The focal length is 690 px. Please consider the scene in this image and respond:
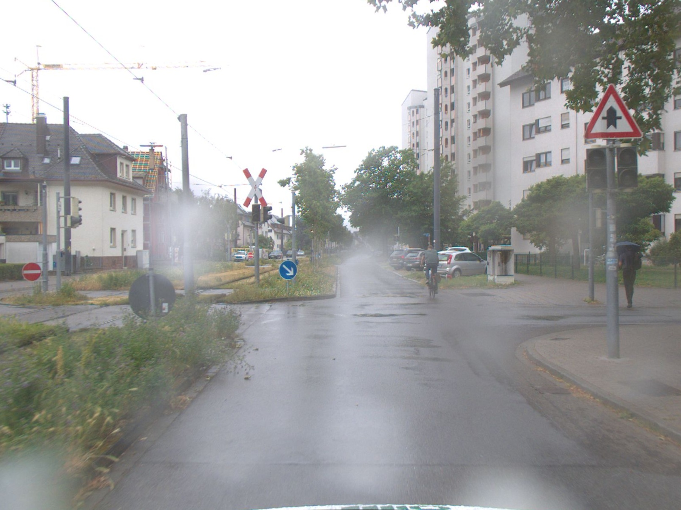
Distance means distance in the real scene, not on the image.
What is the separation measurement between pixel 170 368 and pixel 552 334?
819 centimetres

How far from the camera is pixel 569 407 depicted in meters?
7.01

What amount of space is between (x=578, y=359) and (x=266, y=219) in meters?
14.3

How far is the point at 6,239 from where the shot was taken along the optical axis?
46148 millimetres

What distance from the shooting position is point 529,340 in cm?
1210

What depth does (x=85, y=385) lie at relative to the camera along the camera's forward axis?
5.11 meters

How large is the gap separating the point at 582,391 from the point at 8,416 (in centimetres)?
596

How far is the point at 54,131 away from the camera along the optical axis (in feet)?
193

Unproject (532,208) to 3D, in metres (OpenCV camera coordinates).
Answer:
(10.50, -2.40, 37.33)

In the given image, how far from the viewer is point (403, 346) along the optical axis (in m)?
11.2

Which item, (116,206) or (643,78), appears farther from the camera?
(116,206)

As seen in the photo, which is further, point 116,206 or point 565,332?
point 116,206

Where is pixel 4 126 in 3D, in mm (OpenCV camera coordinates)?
(-28083, -10251, 58168)

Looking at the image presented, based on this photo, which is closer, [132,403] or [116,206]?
[132,403]

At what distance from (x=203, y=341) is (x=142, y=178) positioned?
69.7 metres

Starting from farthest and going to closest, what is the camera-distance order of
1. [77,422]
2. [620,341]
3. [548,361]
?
[620,341] → [548,361] → [77,422]

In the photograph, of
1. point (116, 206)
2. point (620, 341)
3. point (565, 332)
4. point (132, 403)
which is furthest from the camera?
point (116, 206)

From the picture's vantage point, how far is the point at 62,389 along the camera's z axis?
18.6ft

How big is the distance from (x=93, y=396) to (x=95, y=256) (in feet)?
167

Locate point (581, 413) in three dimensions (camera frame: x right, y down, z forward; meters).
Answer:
(2.35, 1.48, 6.65)

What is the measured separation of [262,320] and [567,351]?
540 inches

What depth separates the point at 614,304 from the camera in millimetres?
20674

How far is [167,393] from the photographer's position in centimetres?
627
